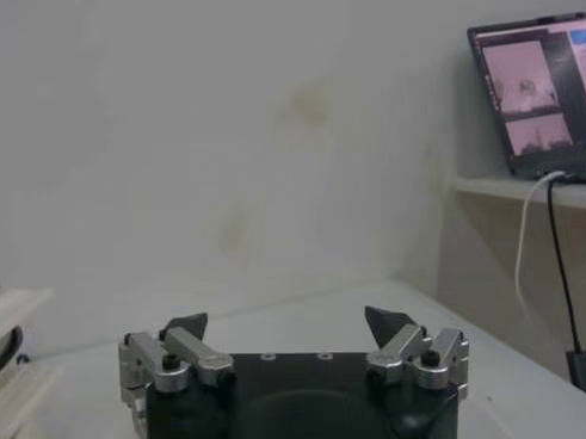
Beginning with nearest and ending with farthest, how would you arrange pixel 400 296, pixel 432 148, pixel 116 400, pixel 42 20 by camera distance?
pixel 116 400
pixel 42 20
pixel 400 296
pixel 432 148

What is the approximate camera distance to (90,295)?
0.599m

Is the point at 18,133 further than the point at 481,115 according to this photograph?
No

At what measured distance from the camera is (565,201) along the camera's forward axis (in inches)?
20.72

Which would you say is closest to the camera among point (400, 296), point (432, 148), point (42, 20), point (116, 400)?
point (116, 400)

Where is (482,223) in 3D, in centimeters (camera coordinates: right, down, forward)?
(36.8, 0.9, 78.8)

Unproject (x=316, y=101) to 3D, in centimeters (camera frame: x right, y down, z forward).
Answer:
(3.8, -19.4, 65.7)

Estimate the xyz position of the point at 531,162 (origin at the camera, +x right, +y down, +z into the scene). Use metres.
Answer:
(0.400, -0.095, 0.684)

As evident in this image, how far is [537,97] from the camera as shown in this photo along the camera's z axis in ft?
2.325

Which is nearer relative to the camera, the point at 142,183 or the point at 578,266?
the point at 142,183

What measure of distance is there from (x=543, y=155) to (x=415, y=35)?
0.977 feet

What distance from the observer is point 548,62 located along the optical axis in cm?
72.2

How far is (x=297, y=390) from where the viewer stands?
0.457 ft

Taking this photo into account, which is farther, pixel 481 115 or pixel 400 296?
pixel 481 115

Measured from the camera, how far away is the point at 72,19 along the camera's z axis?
53.5cm

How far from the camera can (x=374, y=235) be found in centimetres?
72.7

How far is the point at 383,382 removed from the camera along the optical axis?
0.482 feet

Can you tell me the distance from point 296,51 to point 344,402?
60.1cm

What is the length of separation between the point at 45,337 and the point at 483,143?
836 mm

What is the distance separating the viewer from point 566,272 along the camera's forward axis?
2.353ft

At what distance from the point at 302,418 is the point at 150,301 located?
56.0 centimetres

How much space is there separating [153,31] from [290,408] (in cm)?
59.1

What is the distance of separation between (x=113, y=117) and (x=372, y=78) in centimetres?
42.5
